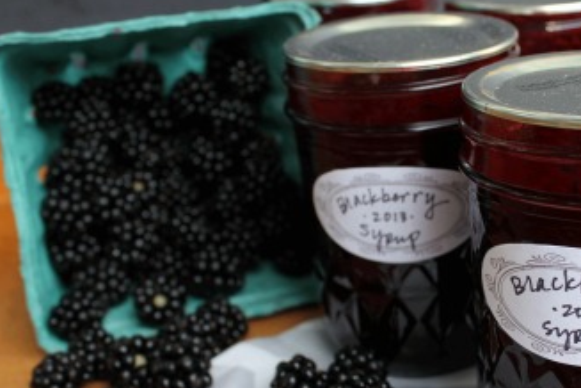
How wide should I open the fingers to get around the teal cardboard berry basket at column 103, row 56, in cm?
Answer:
10.8
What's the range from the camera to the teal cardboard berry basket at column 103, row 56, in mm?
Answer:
445
